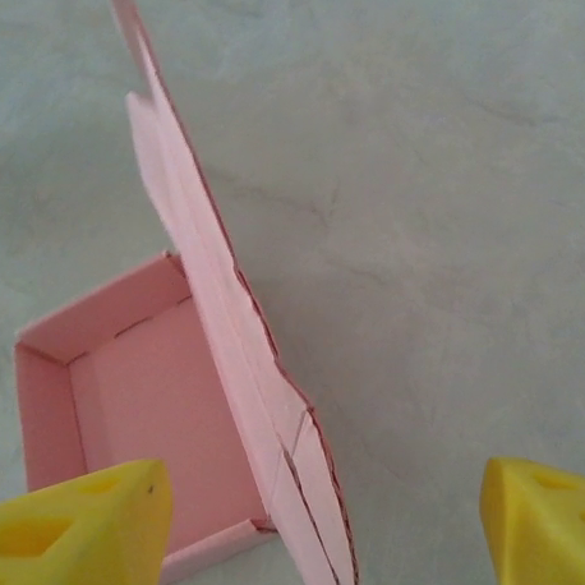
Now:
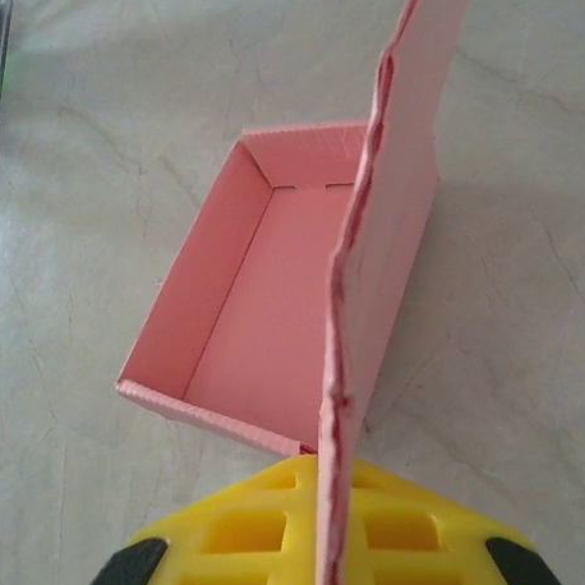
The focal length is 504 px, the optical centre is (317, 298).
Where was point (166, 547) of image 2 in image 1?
on the gripper
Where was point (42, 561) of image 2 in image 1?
out of view
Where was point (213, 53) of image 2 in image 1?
out of view
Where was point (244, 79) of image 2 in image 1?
[24, 201]
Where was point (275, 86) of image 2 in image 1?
[50, 204]
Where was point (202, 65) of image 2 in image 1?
out of view
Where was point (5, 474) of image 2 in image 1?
out of view
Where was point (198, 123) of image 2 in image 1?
out of view
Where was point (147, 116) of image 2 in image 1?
out of view
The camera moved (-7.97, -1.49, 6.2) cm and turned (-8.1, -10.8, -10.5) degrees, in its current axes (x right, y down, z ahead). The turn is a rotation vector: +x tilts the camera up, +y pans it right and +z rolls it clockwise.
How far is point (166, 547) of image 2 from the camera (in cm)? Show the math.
In image 1: it moves with the camera, so can't triangulate
Depth ≈ 6.2 cm
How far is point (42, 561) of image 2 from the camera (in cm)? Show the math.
In image 1: out of view, so can't triangulate
Depth ≈ 27.9 cm
